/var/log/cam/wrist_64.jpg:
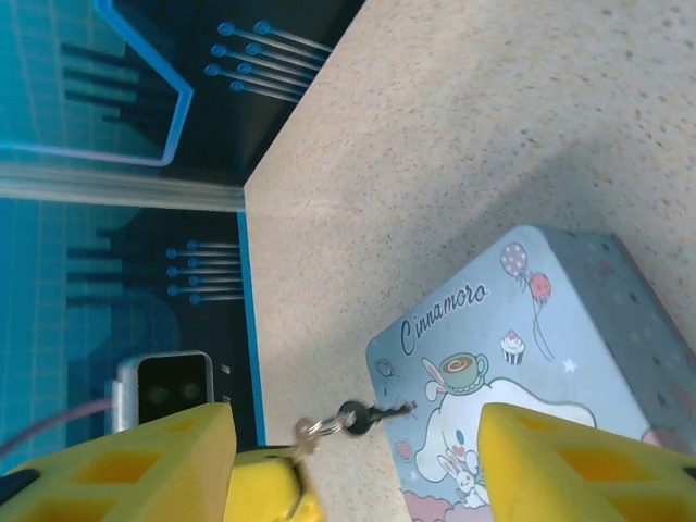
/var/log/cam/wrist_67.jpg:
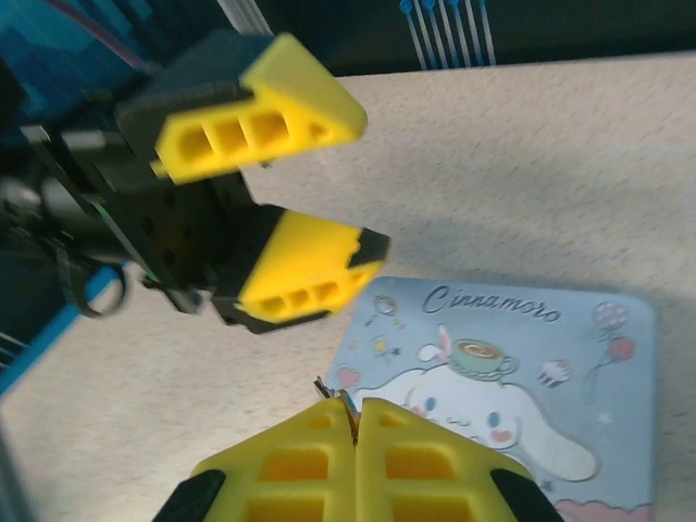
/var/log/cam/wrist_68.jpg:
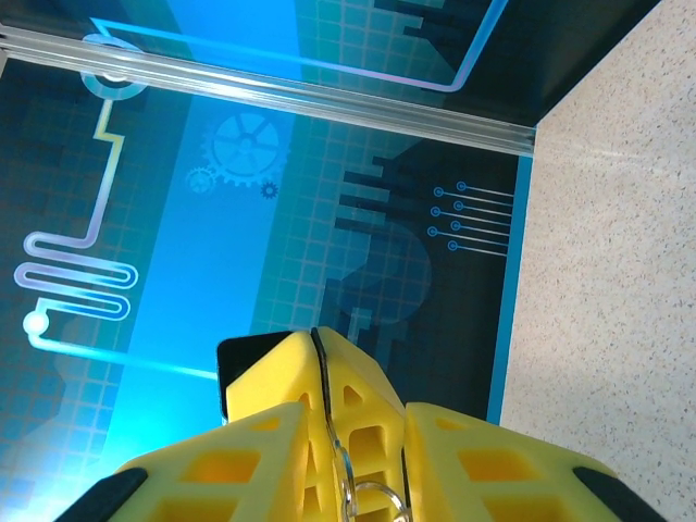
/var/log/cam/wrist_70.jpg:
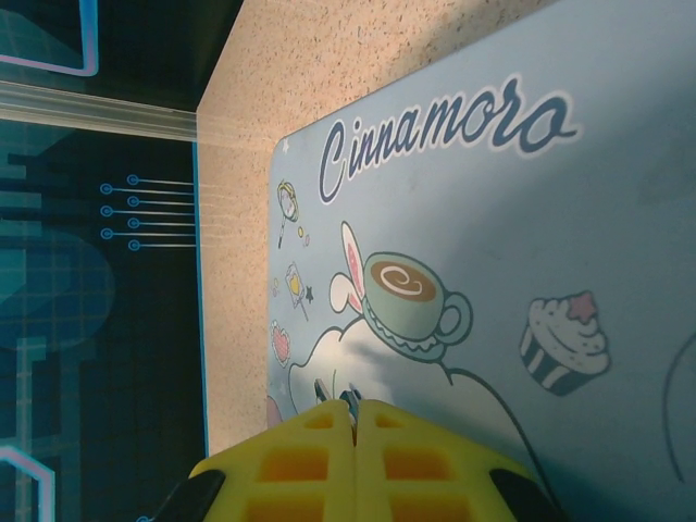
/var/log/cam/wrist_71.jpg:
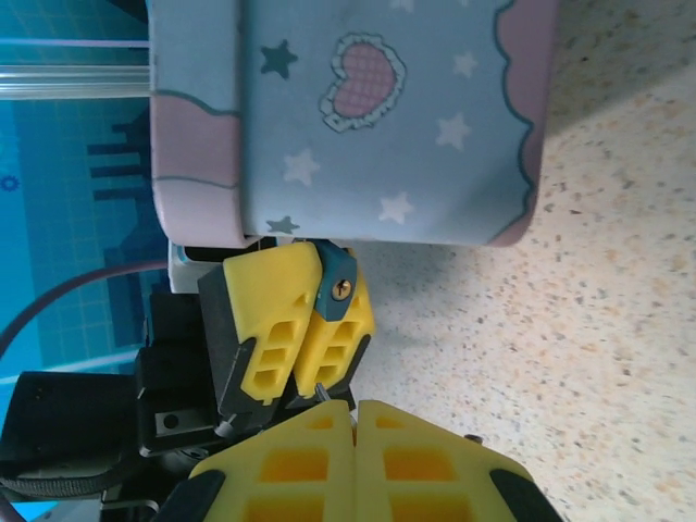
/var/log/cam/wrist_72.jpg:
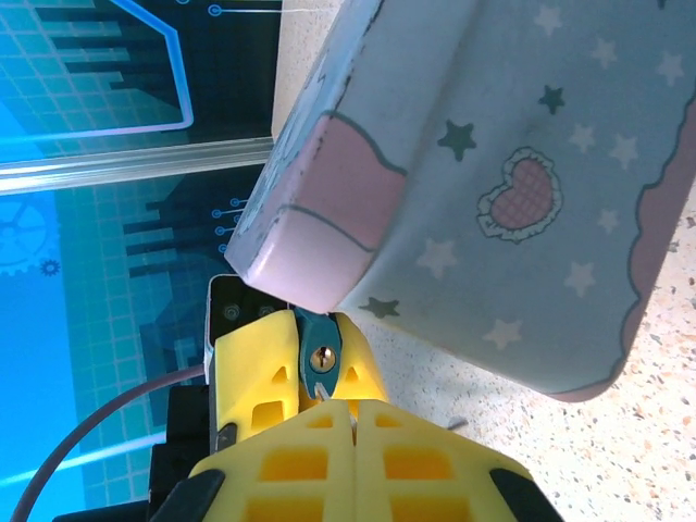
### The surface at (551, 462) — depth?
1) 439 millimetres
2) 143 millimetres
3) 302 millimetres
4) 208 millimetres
4

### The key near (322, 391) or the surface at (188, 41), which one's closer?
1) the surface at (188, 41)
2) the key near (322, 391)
2

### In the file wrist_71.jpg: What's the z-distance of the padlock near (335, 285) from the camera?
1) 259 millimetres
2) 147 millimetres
2

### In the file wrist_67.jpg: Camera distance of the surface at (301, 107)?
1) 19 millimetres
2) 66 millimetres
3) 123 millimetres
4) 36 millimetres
3

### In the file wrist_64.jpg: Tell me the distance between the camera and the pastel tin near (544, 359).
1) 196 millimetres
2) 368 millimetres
1

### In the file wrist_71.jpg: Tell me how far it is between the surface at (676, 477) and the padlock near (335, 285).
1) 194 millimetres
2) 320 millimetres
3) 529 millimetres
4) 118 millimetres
4

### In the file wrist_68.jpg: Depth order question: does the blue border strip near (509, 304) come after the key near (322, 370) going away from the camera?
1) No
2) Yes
2

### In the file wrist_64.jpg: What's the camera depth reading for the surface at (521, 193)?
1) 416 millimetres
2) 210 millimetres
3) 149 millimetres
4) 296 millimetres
4

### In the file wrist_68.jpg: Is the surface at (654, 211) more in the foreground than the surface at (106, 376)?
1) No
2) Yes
2

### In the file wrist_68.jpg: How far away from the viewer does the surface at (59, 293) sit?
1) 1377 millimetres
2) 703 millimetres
2

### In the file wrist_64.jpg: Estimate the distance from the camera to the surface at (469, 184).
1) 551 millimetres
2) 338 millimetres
2

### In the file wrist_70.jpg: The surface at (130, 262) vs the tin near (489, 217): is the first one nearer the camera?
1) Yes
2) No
2

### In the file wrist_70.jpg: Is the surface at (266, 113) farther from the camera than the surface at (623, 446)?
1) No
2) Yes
2

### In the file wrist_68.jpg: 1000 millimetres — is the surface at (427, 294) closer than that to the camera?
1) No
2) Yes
2

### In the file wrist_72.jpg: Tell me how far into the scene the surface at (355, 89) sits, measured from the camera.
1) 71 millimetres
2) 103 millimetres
1

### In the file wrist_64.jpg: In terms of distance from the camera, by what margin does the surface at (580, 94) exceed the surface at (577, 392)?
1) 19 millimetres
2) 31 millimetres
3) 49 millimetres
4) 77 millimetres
4

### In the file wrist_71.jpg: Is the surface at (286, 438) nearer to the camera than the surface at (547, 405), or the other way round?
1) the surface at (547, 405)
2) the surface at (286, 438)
2

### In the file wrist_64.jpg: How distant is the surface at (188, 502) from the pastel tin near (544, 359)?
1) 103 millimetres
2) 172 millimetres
2

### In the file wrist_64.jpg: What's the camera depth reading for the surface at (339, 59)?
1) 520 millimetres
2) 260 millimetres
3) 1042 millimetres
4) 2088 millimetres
1

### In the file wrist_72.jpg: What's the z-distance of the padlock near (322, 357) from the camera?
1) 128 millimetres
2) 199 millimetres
1

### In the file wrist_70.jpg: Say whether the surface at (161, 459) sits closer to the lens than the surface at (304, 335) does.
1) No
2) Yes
1

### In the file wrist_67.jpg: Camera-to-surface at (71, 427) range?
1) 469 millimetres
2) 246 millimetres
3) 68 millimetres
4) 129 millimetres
1

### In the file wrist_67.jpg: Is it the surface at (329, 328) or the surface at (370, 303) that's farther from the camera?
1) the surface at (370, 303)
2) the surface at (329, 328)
2

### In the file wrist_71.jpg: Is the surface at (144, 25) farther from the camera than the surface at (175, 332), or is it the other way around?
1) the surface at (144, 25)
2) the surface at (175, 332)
1

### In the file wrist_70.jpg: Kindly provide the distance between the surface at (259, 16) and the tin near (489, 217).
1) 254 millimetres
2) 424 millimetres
2

